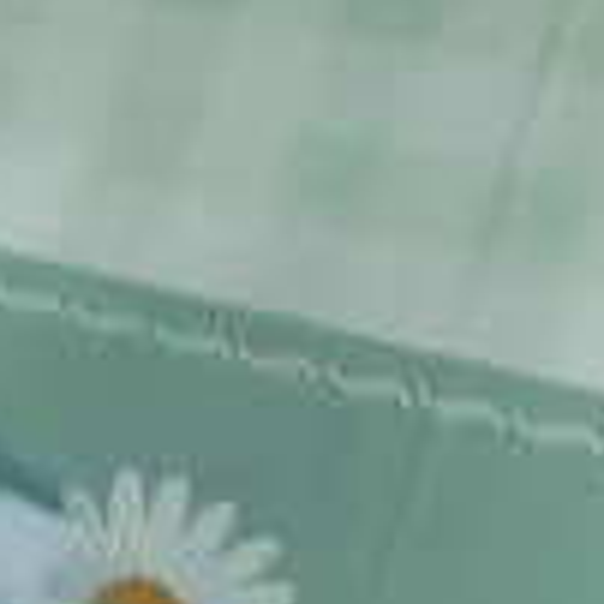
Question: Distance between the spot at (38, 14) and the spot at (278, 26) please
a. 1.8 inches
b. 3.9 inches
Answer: b

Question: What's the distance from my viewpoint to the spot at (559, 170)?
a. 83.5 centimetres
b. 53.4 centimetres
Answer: b

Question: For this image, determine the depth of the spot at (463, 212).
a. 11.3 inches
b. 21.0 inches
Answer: b

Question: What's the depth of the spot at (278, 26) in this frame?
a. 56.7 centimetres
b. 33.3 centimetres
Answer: a

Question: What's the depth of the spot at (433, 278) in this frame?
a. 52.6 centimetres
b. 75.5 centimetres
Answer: a

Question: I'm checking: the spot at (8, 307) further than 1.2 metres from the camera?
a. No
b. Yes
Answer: a

